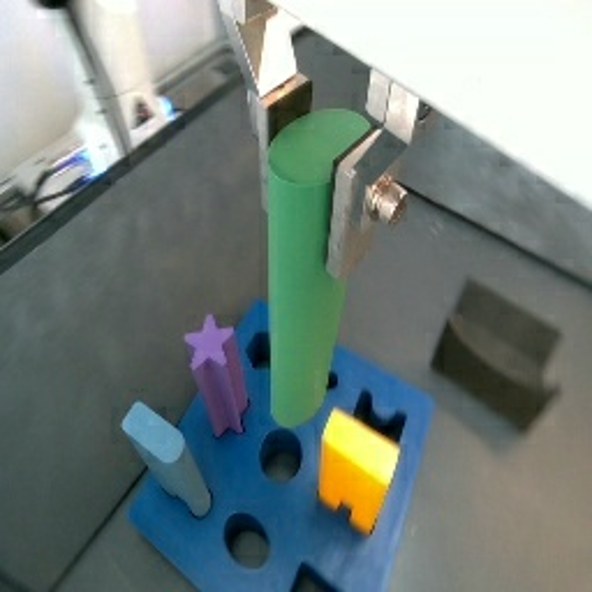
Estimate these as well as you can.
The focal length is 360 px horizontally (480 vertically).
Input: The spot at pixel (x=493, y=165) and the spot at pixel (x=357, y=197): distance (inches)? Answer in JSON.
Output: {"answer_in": 22.1}
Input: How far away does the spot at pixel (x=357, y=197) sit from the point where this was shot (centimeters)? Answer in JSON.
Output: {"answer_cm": 11.2}
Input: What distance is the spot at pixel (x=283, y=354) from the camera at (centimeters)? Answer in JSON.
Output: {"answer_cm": 18.7}
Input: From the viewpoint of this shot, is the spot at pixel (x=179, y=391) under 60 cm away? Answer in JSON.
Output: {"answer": true}
